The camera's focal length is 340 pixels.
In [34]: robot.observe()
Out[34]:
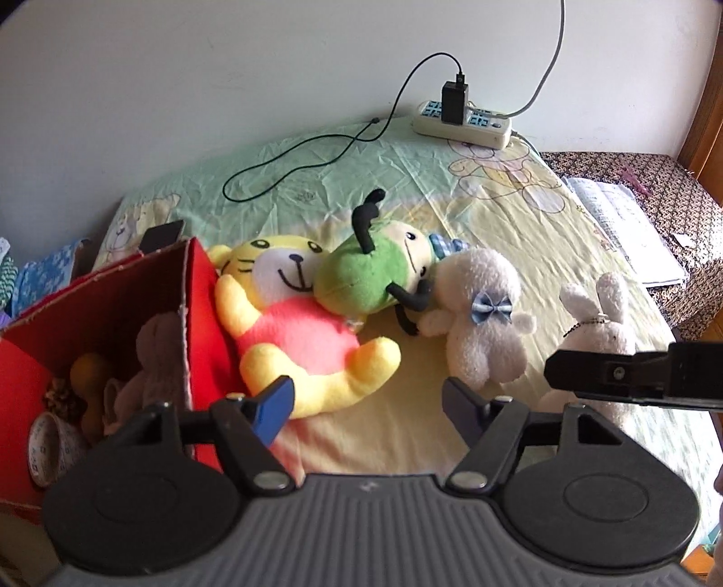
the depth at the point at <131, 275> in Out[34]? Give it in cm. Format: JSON {"result_cm": 22.0}
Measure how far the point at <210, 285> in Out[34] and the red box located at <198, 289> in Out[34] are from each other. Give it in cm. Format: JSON {"result_cm": 2.9}
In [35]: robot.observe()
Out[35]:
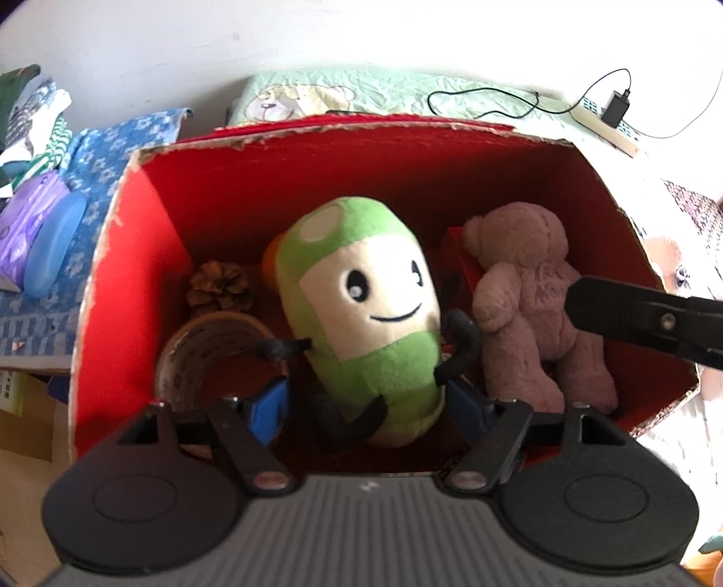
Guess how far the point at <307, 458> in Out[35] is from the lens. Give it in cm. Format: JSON {"result_cm": 19.1}
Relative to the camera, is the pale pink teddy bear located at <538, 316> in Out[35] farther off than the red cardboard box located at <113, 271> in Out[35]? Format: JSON {"result": true}
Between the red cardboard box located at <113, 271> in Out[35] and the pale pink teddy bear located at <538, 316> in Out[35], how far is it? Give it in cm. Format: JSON {"result_cm": 22.0}
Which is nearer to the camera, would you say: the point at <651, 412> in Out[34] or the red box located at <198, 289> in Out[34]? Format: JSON {"result": "red box located at <198, 289> in Out[34]"}
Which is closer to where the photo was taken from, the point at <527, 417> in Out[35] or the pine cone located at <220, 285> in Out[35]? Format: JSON {"result": "point at <527, 417> in Out[35]"}
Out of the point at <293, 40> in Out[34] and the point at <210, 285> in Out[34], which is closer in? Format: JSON {"result": "point at <210, 285> in Out[34]"}
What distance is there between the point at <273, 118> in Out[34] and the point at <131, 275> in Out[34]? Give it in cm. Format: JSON {"result_cm": 41.9}
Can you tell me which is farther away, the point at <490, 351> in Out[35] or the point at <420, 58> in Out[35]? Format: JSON {"result": "point at <420, 58> in Out[35]"}
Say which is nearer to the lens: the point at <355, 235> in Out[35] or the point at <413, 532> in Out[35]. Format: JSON {"result": "point at <413, 532> in Out[35]"}
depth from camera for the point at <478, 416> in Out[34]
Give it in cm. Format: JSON {"result_cm": 10.0}
